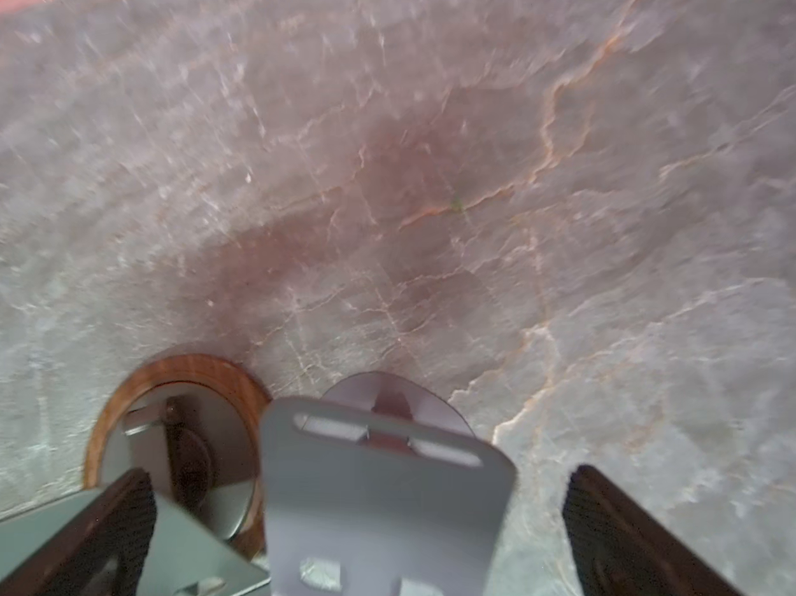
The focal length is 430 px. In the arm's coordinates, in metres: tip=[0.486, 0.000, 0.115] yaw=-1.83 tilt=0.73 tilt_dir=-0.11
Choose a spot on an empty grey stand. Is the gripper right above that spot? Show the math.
Empty grey stand: at (384, 495)
Spot straight below the gripper: (351, 488)
Gap right in the image ≈ 0.008 m
Gap up in the image ≈ -0.001 m
Image right, in the arm's axes = (cos(yaw), sin(yaw)) = (cos(-1.83), sin(-1.83)) = (-0.256, -0.967)
Image up, in the arm's axes = (-sin(yaw), cos(yaw)) = (0.967, -0.256)
Move = gap right × image right + gap up × image up = 0.008 × (-0.256, -0.967) + (-0.001) × (0.967, -0.256) = (-0.003, -0.007) m
Goal = tip + move = (0.486, 0.000) + (-0.003, -0.007) = (0.483, -0.007) m
Length of the move = √((-0.003)² + (-0.007)²) = 0.008 m
Lined up (within 0.02 m)? 0.008 < 0.02, so yes
